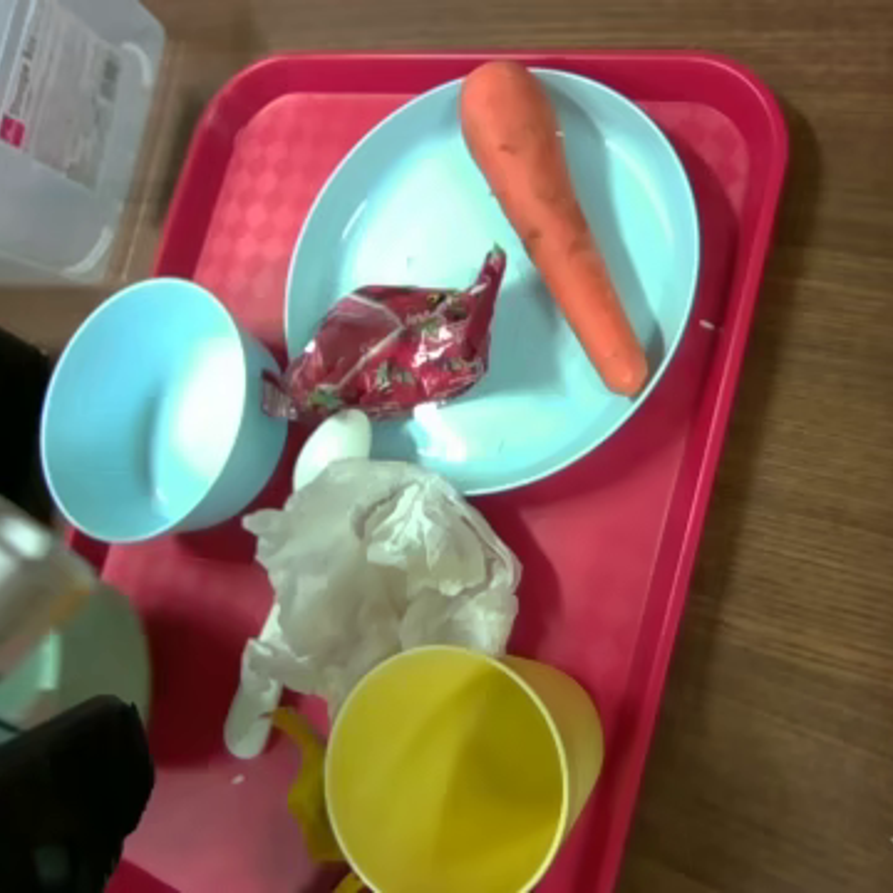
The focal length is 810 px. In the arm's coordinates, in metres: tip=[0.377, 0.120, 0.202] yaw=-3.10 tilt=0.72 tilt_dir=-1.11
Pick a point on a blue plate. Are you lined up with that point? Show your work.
Blue plate: pixel (601, 408)
Going straight down, the gripper lands at: (716, 662)
Offset right in the picture ≈ -0.040 m
Offset up in the picture ≈ 0.097 m
Picture right, in the arm's axes = (cos(yaw), sin(yaw)) = (cos(-3.10), sin(-3.10)) = (-0.999, -0.042)
Picture up, in the arm's axes = (-sin(yaw), cos(yaw)) = (0.042, -0.999)
Move = offset right * picture right + offset up * picture up = -0.040 * (-0.999, -0.042) + 0.097 * (0.042, -0.999) = (0.044, -0.095) m
New position = tip + move = (0.377, 0.120) + (0.044, -0.095) = (0.421, 0.025) m
Distance to move = sqrt(0.044^2 + (-0.095)^2) = 0.105 m
Lined up (within 0.02 m)? 0.105 >= 0.02, so no
